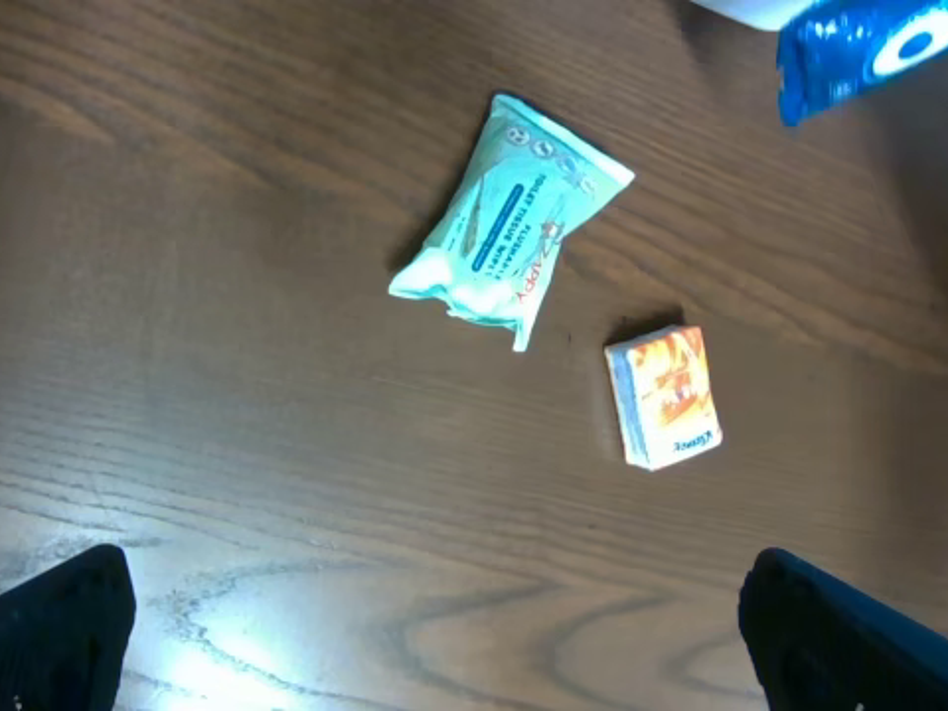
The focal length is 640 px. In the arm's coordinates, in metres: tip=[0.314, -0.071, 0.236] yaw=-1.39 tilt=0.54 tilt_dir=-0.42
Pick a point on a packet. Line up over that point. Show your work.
Packet: at (540, 184)
Spot straight below the gripper: (277, 414)
Offset right in the image ≈ 0.124 m
Offset up in the image ≈ 0.118 m
Image right, in the arm's axes = (cos(yaw), sin(yaw)) = (cos(-1.39), sin(-1.39)) = (0.180, -0.984)
Image up, in the arm's axes = (-sin(yaw), cos(yaw)) = (0.984, 0.180)
Move = offset right · image right + offset up · image up = 0.124 · (0.180, -0.984) + 0.118 · (0.984, 0.180) = (0.138, -0.101) m
New position = tip + move = (0.314, -0.071) + (0.138, -0.101) = (0.452, -0.172) m
Length of the move = √(0.138² + (-0.101)²) = 0.171 m
Lined up to begin with (within 0.02 m)? 0.171 ≥ 0.02, so no
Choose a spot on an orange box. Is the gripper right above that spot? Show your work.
Orange box: at (658, 366)
Spot straight below the gripper: (277, 414)
Offset right in the image ≈ 0.207 m
Offset up in the image ≈ 0.025 m
Image right, in the arm's axes = (cos(yaw), sin(yaw)) = (cos(-1.39), sin(-1.39)) = (0.180, -0.984)
Image up, in the arm's axes = (-sin(yaw), cos(yaw)) = (0.984, 0.180)
Move = offset right · image right + offset up · image up = 0.207 · (0.180, -0.984) + 0.025 · (0.984, 0.180) = (0.062, -0.199) m
New position = tip + move = (0.314, -0.071) + (0.062, -0.199) = (0.376, -0.270) m
Length of the move = √(0.062² + (-0.199)²) = 0.208 m
Lined up (within 0.02 m)? 0.208 ≥ 0.02, so no
